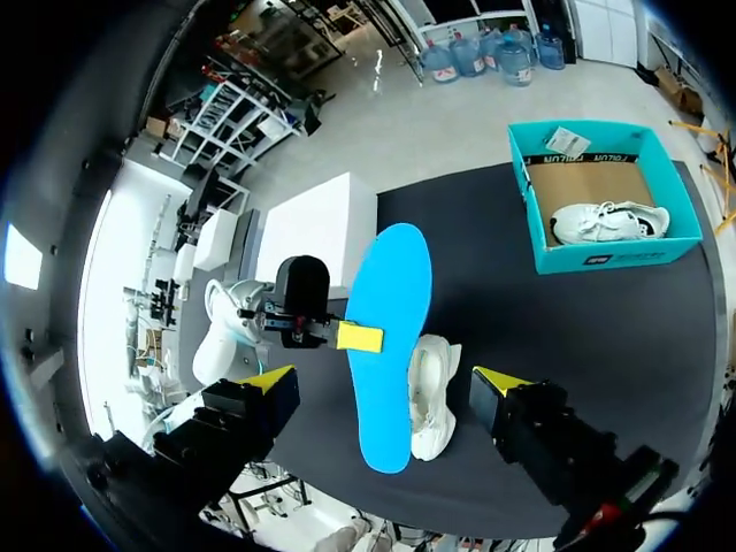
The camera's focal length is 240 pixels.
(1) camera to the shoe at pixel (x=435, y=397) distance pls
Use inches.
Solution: 15.8 inches
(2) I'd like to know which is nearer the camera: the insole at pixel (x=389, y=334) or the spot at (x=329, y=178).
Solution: The insole at pixel (x=389, y=334)
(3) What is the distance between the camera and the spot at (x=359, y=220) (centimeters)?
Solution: 58.9 centimeters
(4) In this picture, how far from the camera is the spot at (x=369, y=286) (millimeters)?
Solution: 239 millimeters
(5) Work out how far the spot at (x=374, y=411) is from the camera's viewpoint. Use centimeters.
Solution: 21.4 centimeters
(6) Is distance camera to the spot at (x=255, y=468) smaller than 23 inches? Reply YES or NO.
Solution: NO
